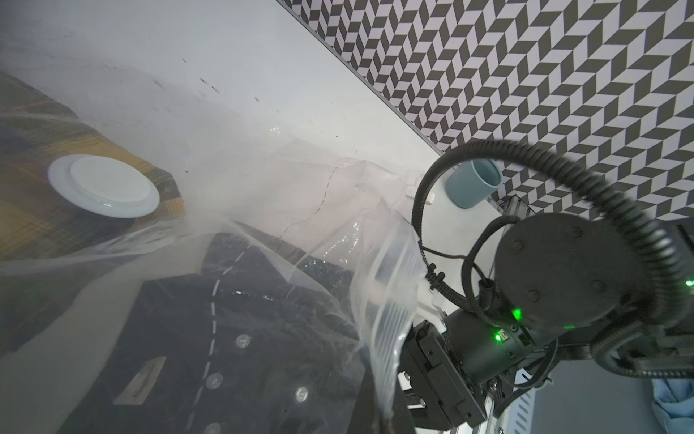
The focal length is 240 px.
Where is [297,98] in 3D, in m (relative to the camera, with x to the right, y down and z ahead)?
(-0.108, -0.208, 0.426)

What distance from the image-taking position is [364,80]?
0.552 metres

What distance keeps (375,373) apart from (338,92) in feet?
1.624

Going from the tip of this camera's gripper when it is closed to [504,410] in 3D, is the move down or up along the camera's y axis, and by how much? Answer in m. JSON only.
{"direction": "down", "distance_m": 0.183}

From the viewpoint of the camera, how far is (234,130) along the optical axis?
13.62 inches

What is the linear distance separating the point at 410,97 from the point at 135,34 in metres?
0.489

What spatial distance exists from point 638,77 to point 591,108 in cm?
6.0

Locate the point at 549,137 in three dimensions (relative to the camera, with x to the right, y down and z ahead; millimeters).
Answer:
(376, -163, 480)

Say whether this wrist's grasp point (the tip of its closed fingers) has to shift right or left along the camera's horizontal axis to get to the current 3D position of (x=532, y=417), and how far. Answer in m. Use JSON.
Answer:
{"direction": "right", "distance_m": 0.247}

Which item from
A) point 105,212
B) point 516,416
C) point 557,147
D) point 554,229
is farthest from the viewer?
point 557,147

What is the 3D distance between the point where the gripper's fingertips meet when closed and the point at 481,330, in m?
0.128

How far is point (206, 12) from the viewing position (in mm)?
422

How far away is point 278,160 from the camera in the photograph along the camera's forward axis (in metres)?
0.353

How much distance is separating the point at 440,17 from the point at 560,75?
8.96 inches

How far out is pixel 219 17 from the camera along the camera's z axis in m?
0.431

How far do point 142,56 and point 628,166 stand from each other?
80.9 cm

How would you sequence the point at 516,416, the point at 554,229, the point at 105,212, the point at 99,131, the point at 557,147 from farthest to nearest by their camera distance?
the point at 557,147
the point at 516,416
the point at 99,131
the point at 105,212
the point at 554,229

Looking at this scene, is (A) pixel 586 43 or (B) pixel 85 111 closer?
(B) pixel 85 111

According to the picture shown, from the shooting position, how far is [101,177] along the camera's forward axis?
20.0cm

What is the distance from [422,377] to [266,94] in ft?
1.406

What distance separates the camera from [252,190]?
0.317 m

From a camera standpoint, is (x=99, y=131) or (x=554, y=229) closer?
(x=554, y=229)

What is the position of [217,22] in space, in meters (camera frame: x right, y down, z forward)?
(-0.249, -0.333, 0.424)

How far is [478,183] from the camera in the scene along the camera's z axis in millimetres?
421

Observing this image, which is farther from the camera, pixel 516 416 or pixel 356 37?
pixel 356 37

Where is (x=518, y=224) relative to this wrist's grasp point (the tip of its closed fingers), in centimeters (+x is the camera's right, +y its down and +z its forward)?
(8.9, -5.1, 4.1)

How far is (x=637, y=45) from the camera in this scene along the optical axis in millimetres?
354
